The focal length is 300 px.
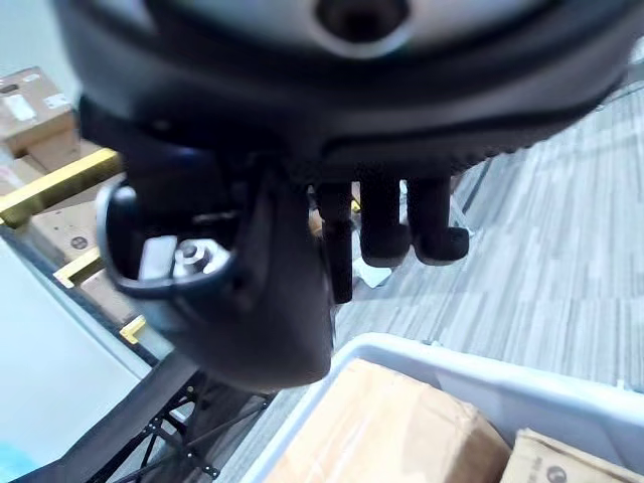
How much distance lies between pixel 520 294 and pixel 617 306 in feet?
0.745

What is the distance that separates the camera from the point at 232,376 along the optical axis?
0.068 m

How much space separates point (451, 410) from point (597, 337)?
78.0 cm

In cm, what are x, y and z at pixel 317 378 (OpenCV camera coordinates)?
(-0.3, 3.8, 8.7)

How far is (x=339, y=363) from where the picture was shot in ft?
0.965

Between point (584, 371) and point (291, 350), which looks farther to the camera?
point (584, 371)

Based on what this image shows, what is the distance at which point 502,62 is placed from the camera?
4.2 cm

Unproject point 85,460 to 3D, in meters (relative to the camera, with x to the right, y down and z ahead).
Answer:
(-0.906, 0.792, 1.113)

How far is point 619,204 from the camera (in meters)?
0.951

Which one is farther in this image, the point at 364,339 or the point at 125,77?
the point at 364,339

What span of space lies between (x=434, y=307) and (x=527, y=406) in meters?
0.980

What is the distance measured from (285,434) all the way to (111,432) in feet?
4.373

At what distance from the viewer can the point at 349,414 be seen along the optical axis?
0.239m

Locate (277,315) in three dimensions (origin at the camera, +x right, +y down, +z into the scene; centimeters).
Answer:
(-1.1, 1.4, 6.3)

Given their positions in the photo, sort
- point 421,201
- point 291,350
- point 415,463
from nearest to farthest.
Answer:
point 291,350 → point 421,201 → point 415,463

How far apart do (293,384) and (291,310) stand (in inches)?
1.03

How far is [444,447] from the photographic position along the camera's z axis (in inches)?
7.04

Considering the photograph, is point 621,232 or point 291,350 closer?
point 291,350

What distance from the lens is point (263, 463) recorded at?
25.6cm

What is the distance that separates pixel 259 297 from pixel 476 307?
42.60 inches

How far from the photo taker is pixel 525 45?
0.041 m

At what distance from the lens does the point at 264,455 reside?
261 millimetres

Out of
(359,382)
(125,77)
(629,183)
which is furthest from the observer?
(629,183)
